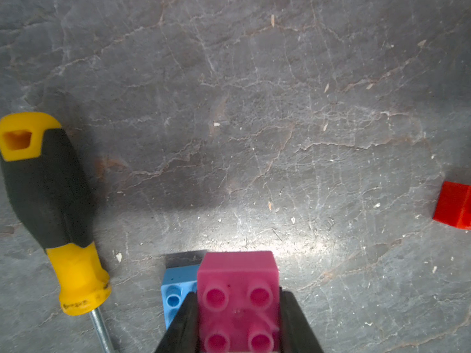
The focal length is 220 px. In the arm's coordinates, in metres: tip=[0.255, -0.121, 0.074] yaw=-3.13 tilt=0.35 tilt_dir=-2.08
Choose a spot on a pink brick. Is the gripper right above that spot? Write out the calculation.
Pink brick: pixel (237, 277)
Where the gripper would land: (236, 308)
Offset right in the image ≈ -0.002 m
Offset up in the image ≈ 0.020 m
Image right, in the arm's axes = (cos(yaw), sin(yaw)) = (cos(-3.13), sin(-3.13)) = (-1.000, -0.012)
Image up, in the arm's axes = (-sin(yaw), cos(yaw)) = (0.012, -1.000)
Move = offset right · image right + offset up · image up = -0.002 · (-1.000, -0.012) + 0.020 · (0.012, -1.000) = (0.002, -0.020) m
New position = tip + move = (0.255, -0.121) + (0.002, -0.020) = (0.257, -0.141) m
Distance to move = √(0.002² + (-0.020)²) = 0.02010 m
Lined up (within 0.02 m)? 0.02010 ≥ 0.02, so no
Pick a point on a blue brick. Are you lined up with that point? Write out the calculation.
Blue brick: pixel (181, 277)
Where the gripper would land: (236, 308)
Offset right in the image ≈ -0.028 m
Offset up in the image ≈ -0.014 m (measured parallel to the ground, though from here the point appears above the landing spot)
Image right, in the arm's axes = (cos(yaw), sin(yaw)) = (cos(-3.13), sin(-3.13)) = (-1.000, -0.012)
Image up, in the arm's axes = (-sin(yaw), cos(yaw)) = (0.012, -1.000)
Move = offset right · image right + offset up · image up = -0.028 · (-1.000, -0.012) + (-0.014) · (0.012, -1.000) = (0.028, 0.014) m
New position = tip + move = (0.255, -0.121) + (0.028, 0.014) = (0.283, -0.107) m
Distance to move = √(0.028² + 0.014²) = 0.031 m
Lined up (within 0.02 m)? 0.031 ≥ 0.02, so no
